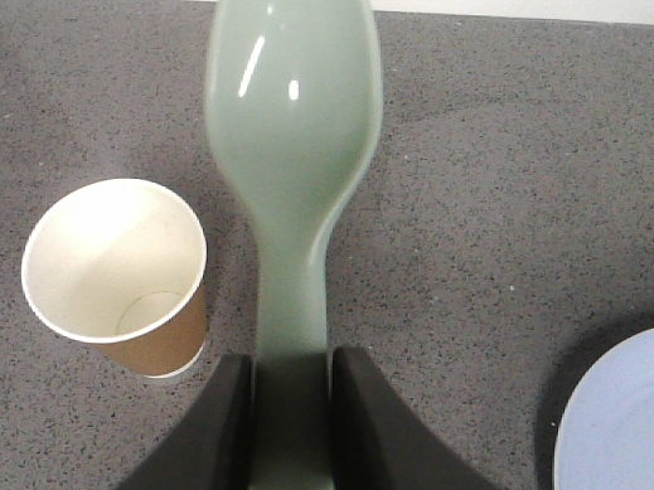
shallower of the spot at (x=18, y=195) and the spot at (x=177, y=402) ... The spot at (x=177, y=402)
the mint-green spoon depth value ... 6.1 inches
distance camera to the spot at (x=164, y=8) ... 21.4 inches
